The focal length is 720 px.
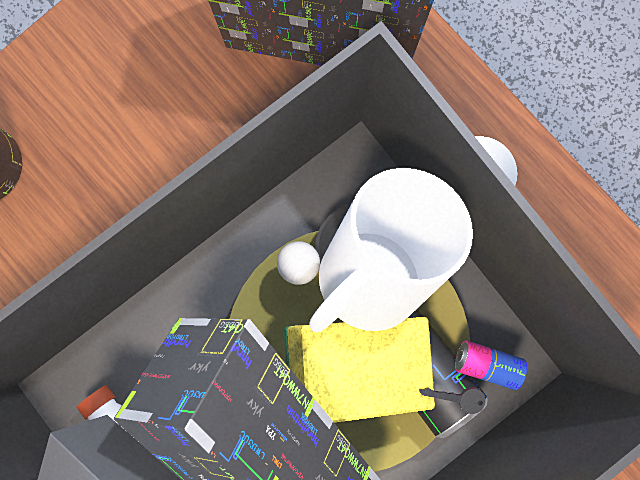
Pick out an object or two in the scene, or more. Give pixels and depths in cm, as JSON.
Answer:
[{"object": "sponge", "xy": [363, 368], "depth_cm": 52.4}, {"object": "battery", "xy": [491, 365], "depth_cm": 56.2}]

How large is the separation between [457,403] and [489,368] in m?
0.037

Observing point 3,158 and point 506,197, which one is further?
point 3,158

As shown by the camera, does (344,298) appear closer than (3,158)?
Yes

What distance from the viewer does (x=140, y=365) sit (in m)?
0.645

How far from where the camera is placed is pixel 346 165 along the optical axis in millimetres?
660

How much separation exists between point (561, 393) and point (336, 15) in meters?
0.353

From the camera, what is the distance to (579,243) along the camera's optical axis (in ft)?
2.151

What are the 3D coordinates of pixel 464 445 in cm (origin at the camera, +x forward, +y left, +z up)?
(63.8, -12.7, -18.1)

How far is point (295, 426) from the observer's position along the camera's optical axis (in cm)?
45.1

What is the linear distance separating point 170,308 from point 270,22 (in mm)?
263

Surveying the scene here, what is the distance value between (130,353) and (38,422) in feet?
0.317

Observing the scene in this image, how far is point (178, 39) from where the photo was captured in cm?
67.4

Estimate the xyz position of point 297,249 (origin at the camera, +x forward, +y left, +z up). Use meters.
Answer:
(0.570, 0.018, -0.007)

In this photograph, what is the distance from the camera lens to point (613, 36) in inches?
59.01

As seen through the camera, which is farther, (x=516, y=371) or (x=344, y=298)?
(x=516, y=371)

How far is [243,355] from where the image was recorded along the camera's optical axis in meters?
0.417

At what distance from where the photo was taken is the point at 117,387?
0.643 m
